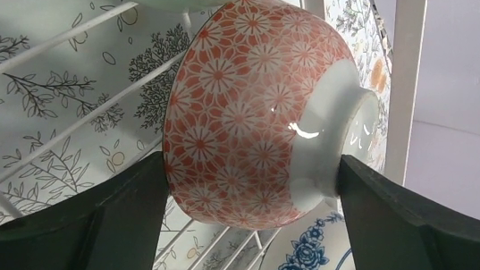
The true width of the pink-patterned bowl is 6.9 centimeters.
